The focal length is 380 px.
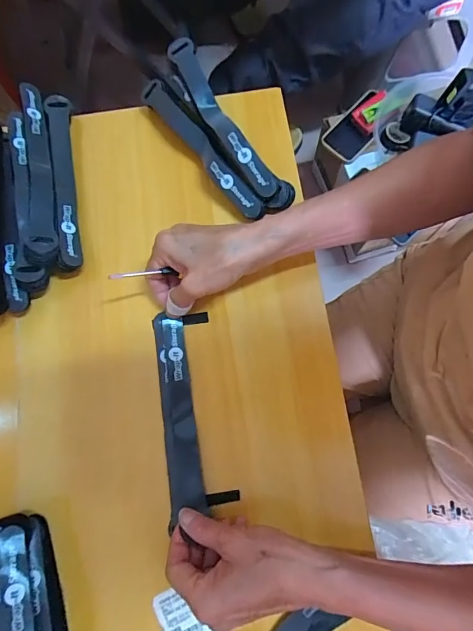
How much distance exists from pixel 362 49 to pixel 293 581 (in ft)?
2.80

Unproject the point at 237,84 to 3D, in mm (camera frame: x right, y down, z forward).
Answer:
(3, -450, 738)

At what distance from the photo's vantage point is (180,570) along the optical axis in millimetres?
278

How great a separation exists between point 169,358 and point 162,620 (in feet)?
0.70

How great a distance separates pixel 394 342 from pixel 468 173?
20.6 cm

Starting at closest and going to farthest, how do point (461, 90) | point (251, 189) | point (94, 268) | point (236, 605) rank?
1. point (236, 605)
2. point (251, 189)
3. point (94, 268)
4. point (461, 90)

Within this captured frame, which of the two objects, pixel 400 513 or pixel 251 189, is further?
pixel 400 513

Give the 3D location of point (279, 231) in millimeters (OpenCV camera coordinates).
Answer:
(34, -66, 298)

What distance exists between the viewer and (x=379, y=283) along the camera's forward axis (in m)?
0.47

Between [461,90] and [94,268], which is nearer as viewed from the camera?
[94,268]

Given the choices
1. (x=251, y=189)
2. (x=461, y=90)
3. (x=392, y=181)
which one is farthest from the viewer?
(x=461, y=90)

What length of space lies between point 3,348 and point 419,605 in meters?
0.40

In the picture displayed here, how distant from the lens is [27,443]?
358 mm

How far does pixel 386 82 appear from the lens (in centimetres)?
88.8

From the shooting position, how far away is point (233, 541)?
273 mm

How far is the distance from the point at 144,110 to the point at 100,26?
784 mm

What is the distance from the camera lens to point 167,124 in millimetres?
403

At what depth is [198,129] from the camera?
0.38 metres

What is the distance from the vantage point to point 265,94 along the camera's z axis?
0.42 metres

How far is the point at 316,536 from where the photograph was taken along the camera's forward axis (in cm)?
31.4

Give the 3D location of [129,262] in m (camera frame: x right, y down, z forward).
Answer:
(-0.113, -0.056, 0.401)

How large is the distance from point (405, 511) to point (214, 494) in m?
0.24

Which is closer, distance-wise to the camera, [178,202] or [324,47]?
[178,202]
